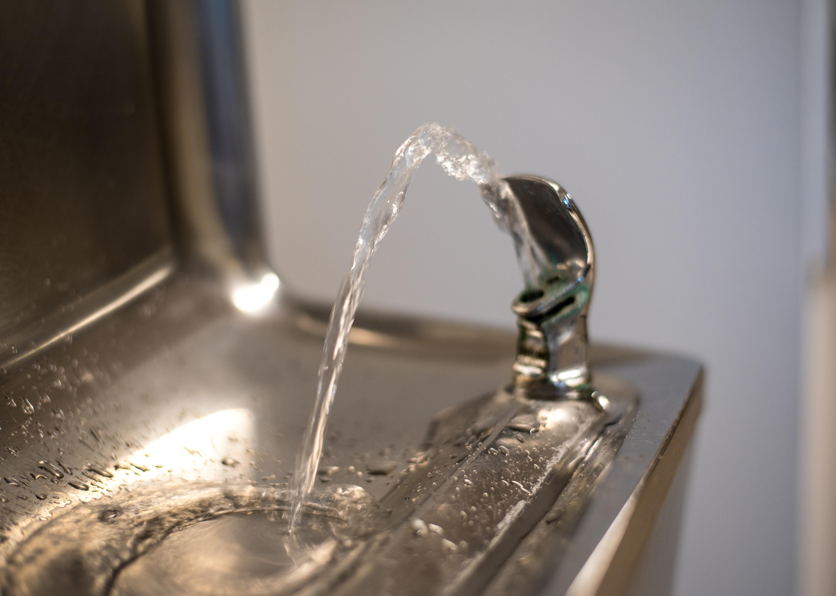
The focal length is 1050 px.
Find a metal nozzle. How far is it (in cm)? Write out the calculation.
Location: (553, 294)
Edge pixels: (550, 180), (555, 394)
Span in the image = √((555 − 550)² + (394 − 180)²) = 214 px
Physical span ≈ 7.0 cm
Depth = focal length × physical span ÷ span in the image = 1050 × 7.0 ÷ 214 = 34.3 cm
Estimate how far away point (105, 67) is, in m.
0.382
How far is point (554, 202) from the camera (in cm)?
33.6
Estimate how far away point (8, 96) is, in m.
0.333
